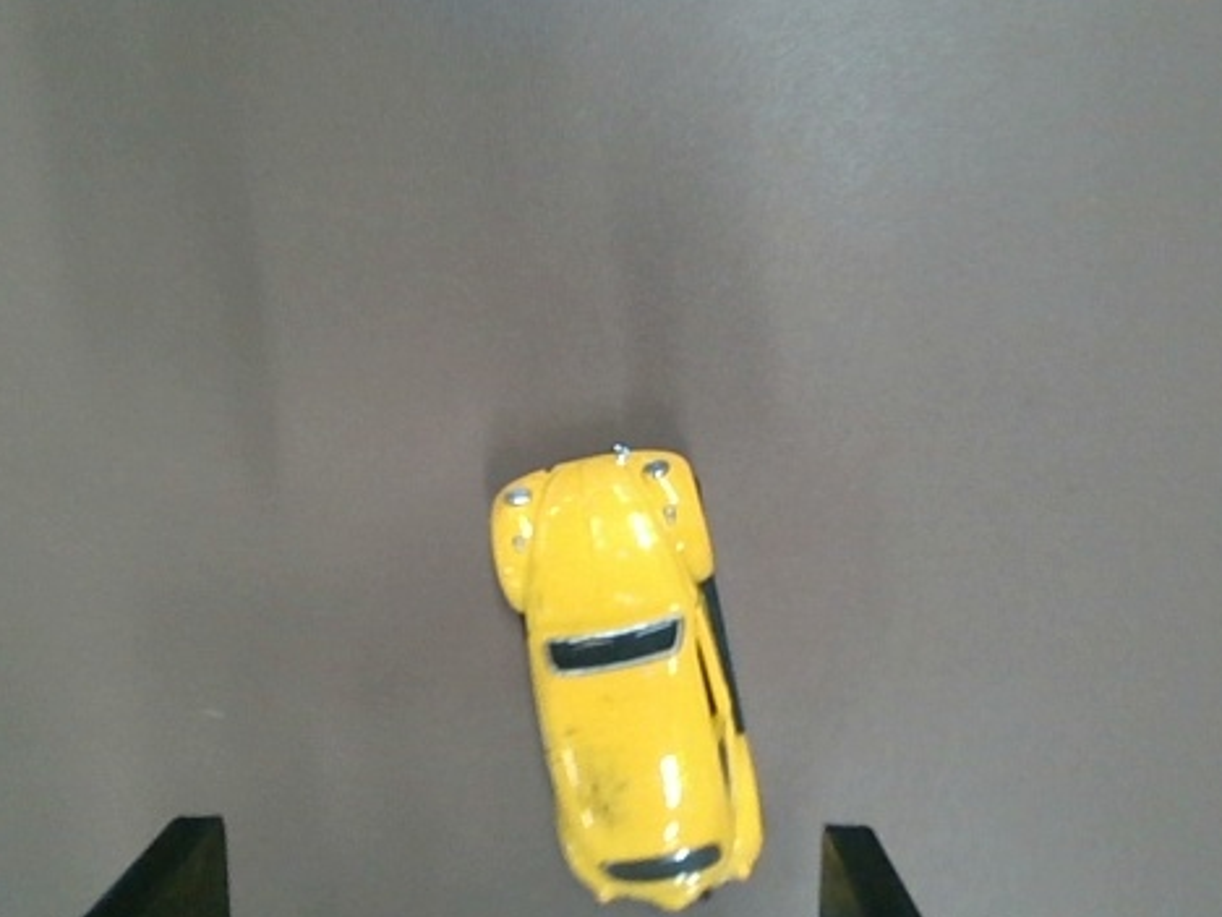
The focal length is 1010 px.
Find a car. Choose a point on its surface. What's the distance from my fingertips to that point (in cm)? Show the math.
Where the fingertips would meet: at (532, 845), depth ≈ 16.4 cm
Car: at (630, 672), depth ≈ 20.8 cm
Forward = object depth − fingertip depth = 20.8 − 16.4 = 4.4 cm
Right of the fingertips ≈ 1.7 cm
Down from the fingertips ≈ -1.9 cm
Straight-line distance = √(forward² + right² + down²) = √(4.4² + 1.7² + (-1.9)²) = 5.1 cm
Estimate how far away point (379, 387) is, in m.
0.236
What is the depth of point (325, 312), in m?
0.235
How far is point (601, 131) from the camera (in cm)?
22.7
